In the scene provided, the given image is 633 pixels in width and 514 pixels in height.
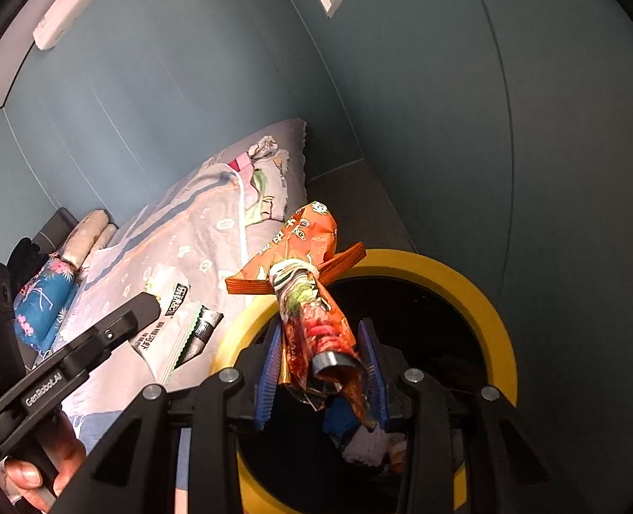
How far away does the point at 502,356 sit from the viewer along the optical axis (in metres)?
0.145

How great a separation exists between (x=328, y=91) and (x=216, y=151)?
0.833 meters

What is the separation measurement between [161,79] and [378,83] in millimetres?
1528

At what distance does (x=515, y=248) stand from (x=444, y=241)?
312 millimetres

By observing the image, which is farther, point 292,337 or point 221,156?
point 221,156

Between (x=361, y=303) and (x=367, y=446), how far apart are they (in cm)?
17.9

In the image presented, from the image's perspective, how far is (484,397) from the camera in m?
0.061

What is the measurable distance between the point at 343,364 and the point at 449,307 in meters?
0.164

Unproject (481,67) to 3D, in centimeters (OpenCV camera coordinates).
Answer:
(14.1, -16.5, 14.6)

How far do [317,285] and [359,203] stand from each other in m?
1.261

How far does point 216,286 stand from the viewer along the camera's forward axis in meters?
0.466

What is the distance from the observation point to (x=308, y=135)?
5.128 ft

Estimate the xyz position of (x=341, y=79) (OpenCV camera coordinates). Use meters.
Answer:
(0.112, -0.827, 1.013)

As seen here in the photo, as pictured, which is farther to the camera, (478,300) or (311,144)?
(311,144)

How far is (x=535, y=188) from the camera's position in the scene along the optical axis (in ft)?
0.512

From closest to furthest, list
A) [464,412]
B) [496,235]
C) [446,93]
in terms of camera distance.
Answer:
[464,412], [446,93], [496,235]

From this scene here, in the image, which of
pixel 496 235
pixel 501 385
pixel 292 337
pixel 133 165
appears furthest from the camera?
pixel 133 165

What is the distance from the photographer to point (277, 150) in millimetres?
912

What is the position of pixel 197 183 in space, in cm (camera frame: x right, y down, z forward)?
(-46.0, -28.2, 90.7)

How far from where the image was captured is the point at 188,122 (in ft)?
4.640

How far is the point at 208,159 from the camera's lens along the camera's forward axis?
1.608m

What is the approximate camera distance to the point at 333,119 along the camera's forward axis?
58.97 inches

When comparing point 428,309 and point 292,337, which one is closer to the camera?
point 292,337
